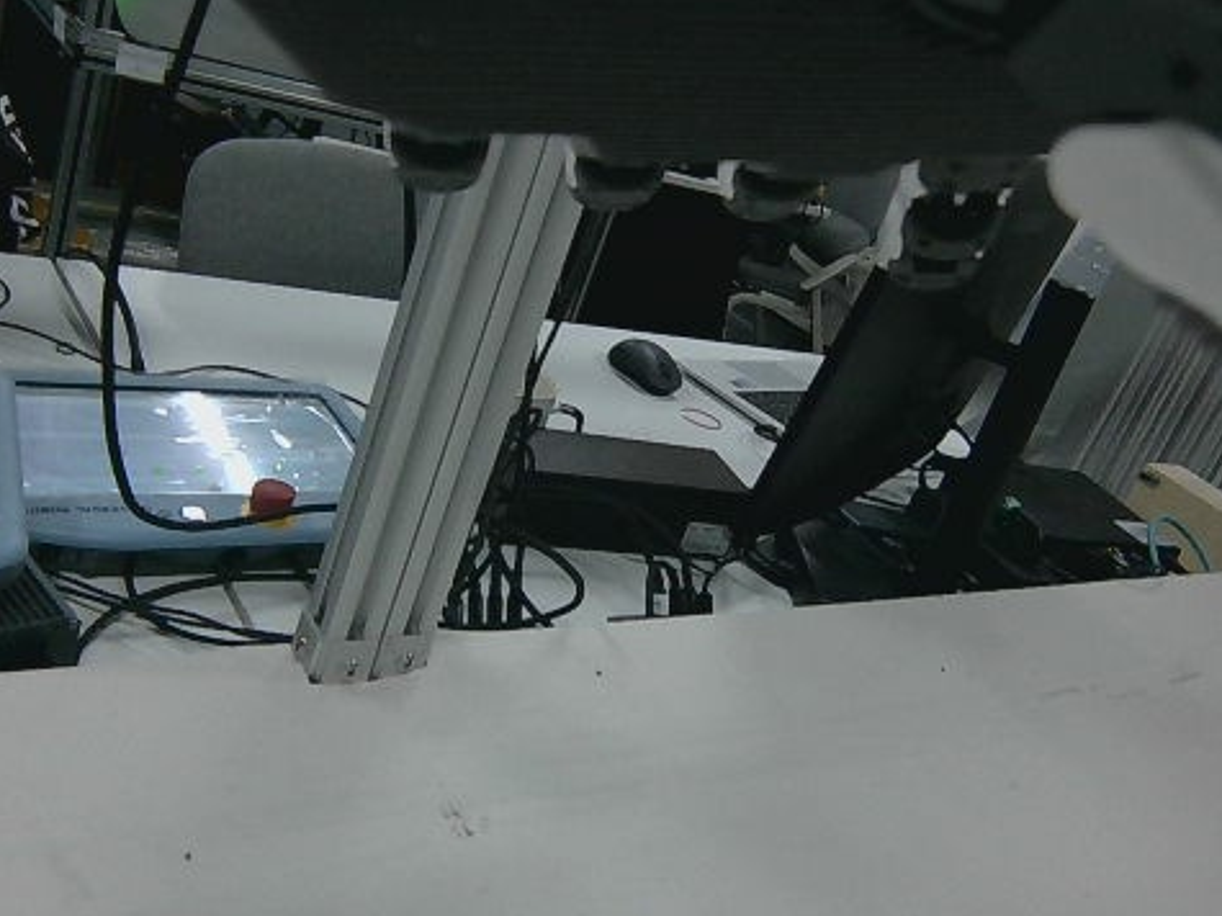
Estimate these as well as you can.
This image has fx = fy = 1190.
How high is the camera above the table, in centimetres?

38.4 cm.

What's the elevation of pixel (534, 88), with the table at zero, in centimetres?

37.0 cm.

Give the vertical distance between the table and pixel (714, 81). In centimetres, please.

37.6 cm.

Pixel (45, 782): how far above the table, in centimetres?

0.0 cm.

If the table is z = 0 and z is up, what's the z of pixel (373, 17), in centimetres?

37.2 cm.

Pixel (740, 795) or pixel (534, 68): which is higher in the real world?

Pixel (534, 68).

